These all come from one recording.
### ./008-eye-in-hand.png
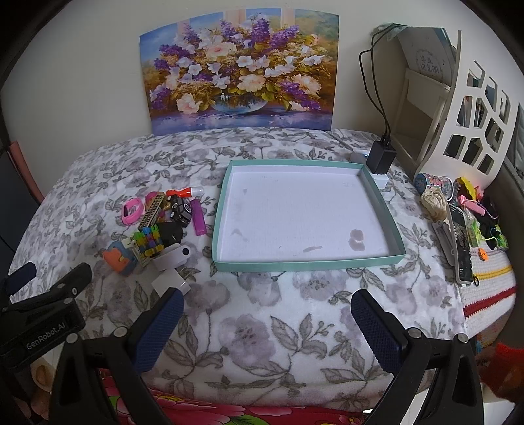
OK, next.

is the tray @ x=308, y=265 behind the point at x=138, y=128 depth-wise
no
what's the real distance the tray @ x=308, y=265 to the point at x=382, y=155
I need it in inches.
10.7 in
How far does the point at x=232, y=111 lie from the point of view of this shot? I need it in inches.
20.6 in
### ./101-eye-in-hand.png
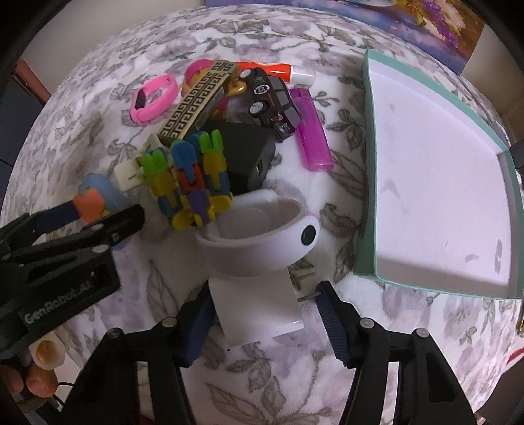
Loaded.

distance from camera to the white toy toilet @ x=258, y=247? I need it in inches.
3.2 in
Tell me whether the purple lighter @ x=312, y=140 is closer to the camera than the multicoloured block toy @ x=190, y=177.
no
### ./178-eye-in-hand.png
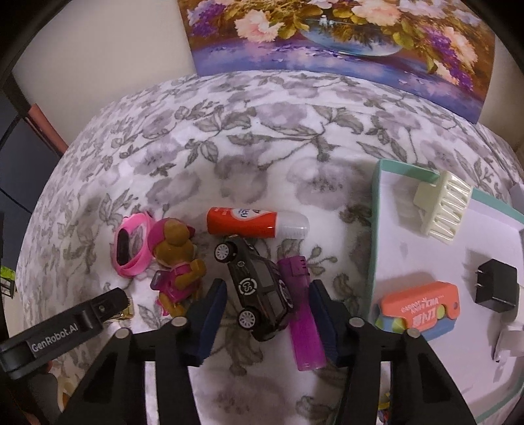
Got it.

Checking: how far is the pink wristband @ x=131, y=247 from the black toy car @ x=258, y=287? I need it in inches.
5.9 in
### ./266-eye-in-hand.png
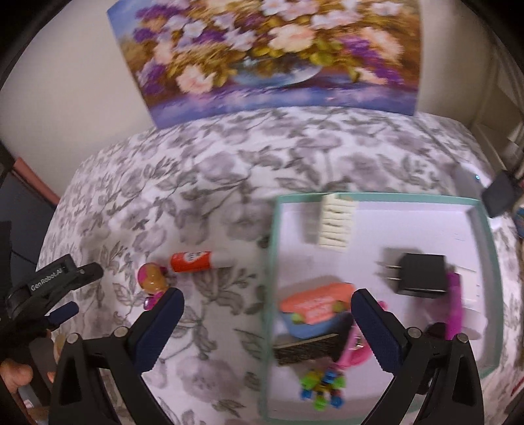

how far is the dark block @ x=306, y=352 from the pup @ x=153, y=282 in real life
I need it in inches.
6.9 in
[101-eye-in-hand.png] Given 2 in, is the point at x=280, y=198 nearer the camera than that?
no
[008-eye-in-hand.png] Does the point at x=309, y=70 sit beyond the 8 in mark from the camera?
yes
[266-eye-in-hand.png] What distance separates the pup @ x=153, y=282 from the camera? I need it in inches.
7.8 in
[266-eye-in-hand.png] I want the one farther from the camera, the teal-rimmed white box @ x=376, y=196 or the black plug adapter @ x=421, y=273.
the teal-rimmed white box
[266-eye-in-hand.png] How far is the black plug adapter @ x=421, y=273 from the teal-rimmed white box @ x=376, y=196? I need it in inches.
3.8 in
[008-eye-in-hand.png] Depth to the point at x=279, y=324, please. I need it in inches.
9.3 in
